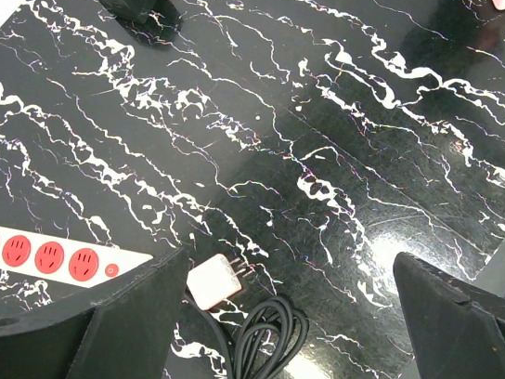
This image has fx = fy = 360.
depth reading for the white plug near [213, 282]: 36.3 cm
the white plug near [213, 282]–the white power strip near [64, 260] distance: 17.3 cm
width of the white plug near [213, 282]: 4.6 cm
